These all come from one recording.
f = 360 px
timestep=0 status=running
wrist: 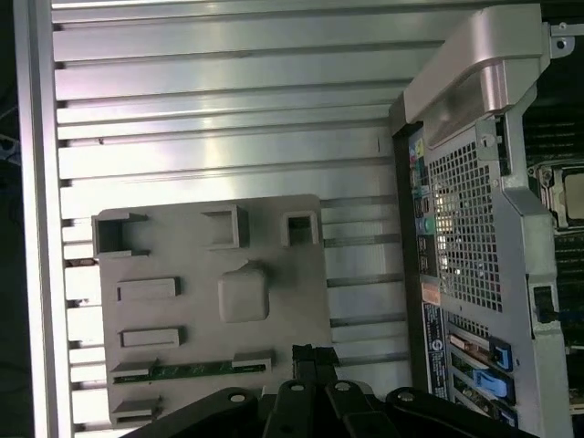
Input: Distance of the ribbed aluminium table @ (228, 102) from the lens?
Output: 36.4 cm.
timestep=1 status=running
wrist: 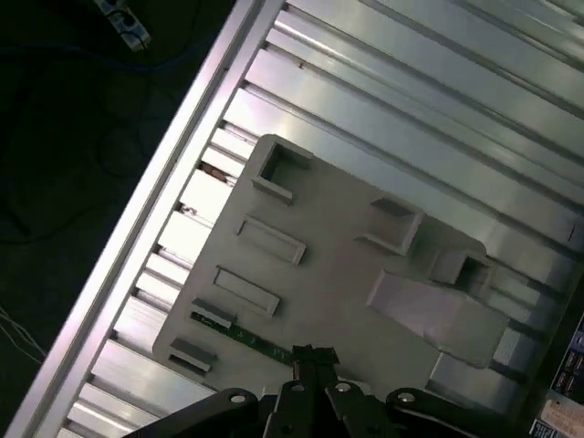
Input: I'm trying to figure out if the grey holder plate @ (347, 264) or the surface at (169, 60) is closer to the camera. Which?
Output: The grey holder plate @ (347, 264).
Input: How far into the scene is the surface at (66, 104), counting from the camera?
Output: 112.3 cm.
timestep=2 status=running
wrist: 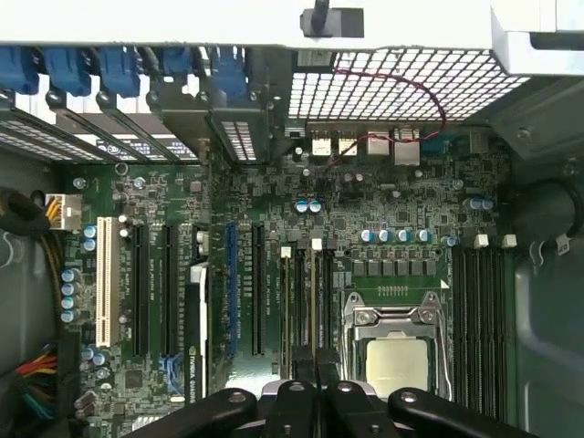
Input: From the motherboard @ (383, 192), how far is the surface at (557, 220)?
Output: 10.9 cm.
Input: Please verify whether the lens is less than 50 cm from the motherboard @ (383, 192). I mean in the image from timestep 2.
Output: Yes.
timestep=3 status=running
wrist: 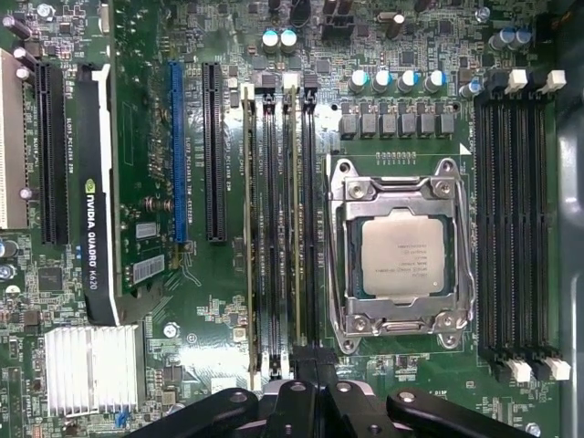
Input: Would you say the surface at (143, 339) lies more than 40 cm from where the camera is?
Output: No.
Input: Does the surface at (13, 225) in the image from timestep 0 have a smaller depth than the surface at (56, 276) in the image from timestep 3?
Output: No.
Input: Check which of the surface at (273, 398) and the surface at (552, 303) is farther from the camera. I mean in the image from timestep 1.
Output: The surface at (552, 303).
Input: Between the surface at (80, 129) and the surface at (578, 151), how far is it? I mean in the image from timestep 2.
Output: 25.6 cm.
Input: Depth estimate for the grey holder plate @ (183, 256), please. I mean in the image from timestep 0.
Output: 34.8 cm.
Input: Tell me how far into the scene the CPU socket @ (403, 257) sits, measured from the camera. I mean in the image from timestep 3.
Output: 18.7 cm.
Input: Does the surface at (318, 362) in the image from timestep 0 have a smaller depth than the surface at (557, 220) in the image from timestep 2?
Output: Yes.
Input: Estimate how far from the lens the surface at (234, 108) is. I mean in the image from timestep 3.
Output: 18.8 cm.
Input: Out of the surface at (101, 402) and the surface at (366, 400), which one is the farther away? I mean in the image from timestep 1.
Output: The surface at (101, 402).
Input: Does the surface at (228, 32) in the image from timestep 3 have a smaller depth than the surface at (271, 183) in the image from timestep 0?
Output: Yes.
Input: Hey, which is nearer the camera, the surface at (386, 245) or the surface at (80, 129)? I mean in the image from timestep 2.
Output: The surface at (80, 129).
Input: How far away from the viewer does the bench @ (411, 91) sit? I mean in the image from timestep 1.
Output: 31.8 cm.
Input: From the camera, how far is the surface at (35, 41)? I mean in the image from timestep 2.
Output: 10.5 cm.
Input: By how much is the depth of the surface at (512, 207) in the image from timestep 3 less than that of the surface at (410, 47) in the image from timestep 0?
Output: 17.8 cm.
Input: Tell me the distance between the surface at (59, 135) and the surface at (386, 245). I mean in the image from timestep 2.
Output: 21.2 cm.
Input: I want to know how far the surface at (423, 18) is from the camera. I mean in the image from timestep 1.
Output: 32.1 cm.
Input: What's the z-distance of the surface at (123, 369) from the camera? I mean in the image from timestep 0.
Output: 32.4 cm.
